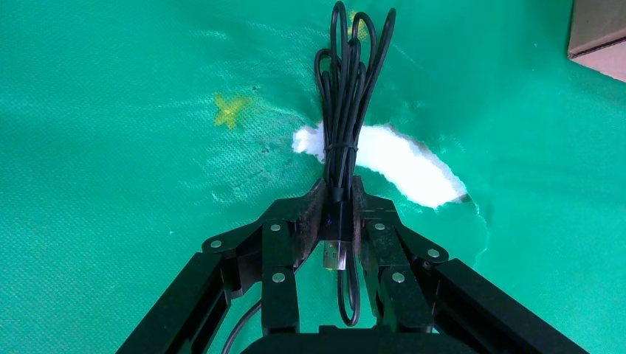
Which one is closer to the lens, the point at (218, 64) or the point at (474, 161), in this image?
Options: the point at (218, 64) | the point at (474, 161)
the point at (218, 64)
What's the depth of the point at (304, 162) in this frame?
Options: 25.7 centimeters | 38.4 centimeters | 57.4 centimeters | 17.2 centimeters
17.2 centimeters
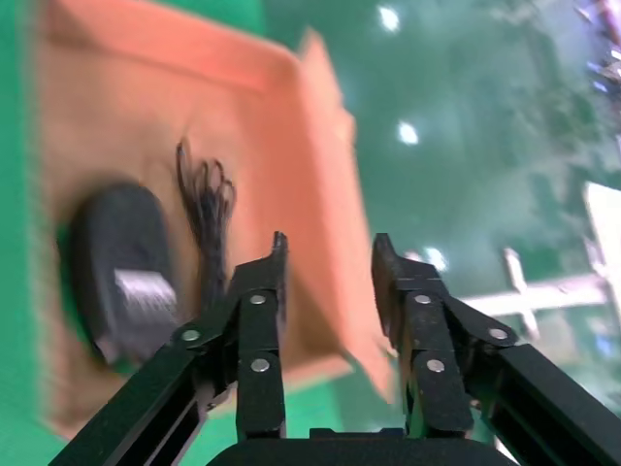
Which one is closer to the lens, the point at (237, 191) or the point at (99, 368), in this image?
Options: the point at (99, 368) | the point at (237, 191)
the point at (99, 368)
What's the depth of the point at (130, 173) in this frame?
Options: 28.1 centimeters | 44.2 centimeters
28.1 centimeters
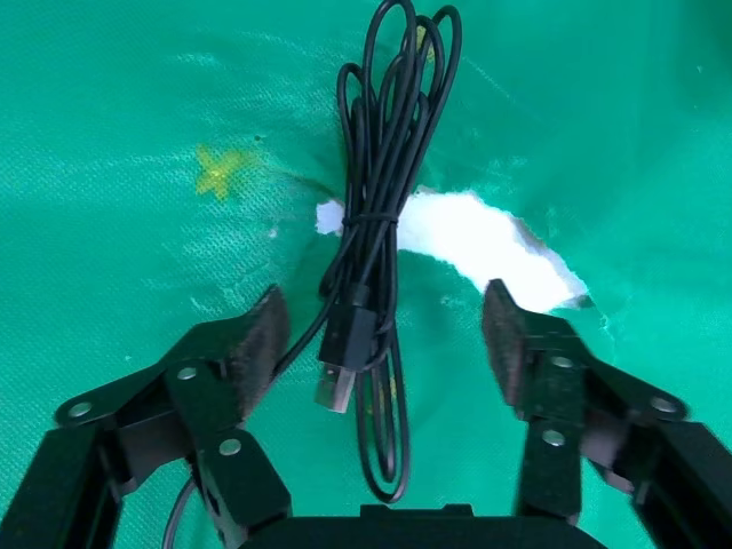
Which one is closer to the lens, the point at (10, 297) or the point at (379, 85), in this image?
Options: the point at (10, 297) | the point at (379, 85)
the point at (10, 297)
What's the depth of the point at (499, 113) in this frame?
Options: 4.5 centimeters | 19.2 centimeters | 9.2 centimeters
19.2 centimeters
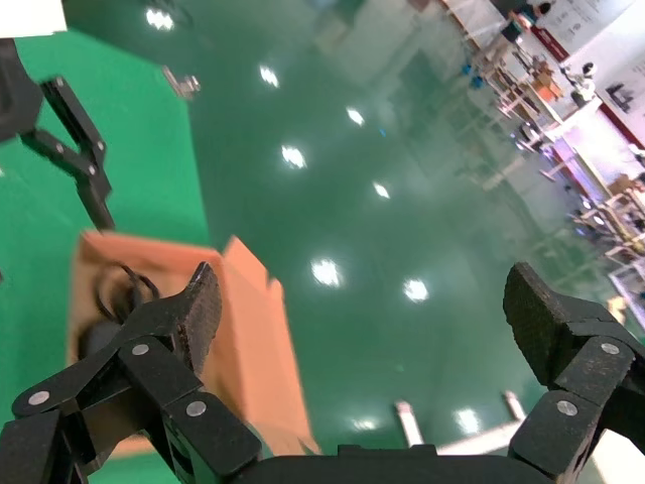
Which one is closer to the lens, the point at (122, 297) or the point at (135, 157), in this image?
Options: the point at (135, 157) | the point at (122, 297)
the point at (122, 297)
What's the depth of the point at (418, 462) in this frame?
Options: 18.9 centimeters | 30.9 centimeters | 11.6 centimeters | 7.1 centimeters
7.1 centimeters
